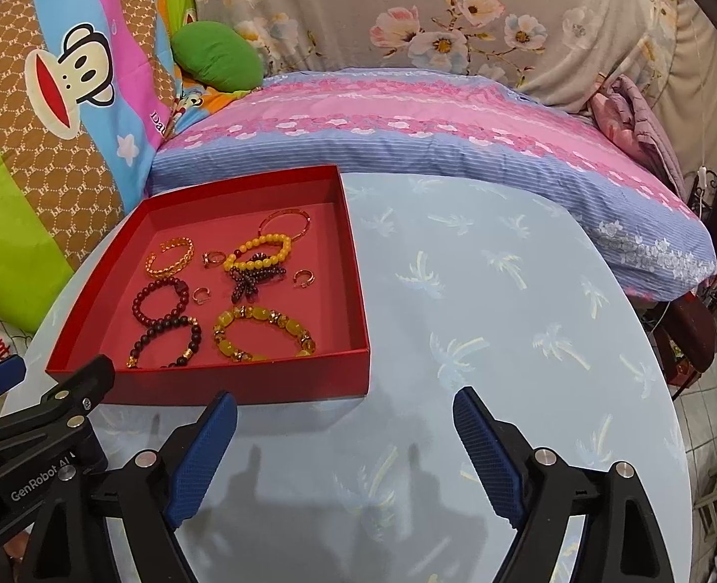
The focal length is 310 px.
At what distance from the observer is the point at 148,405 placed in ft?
0.576

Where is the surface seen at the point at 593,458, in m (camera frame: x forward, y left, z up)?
(0.144, -0.161, -0.109)

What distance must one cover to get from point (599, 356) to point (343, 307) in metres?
0.220

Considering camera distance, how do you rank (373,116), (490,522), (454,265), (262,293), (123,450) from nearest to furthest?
(490,522), (123,450), (262,293), (454,265), (373,116)

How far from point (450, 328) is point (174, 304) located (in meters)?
0.235

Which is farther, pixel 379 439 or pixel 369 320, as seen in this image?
pixel 369 320

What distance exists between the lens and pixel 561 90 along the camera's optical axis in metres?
0.803

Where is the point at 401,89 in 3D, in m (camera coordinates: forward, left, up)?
(0.762, -0.130, 0.584)

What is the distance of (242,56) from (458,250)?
94.3 centimetres

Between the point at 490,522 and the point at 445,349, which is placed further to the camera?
the point at 445,349

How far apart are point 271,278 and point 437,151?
31.8cm

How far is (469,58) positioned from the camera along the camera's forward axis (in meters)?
0.871

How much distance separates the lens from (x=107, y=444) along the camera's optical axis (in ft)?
0.498

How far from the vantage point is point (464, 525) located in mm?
129

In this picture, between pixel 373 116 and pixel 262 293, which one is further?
pixel 373 116

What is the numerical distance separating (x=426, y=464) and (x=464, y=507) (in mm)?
35

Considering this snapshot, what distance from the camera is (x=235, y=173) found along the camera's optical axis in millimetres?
464

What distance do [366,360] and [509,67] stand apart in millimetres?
1266

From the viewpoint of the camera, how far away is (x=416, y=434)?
0.171m

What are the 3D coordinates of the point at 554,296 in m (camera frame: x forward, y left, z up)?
(0.246, -0.179, -0.002)

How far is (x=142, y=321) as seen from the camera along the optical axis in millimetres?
227

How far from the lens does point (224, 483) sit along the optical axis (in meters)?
0.147

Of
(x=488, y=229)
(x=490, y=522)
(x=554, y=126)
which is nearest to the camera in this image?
(x=490, y=522)
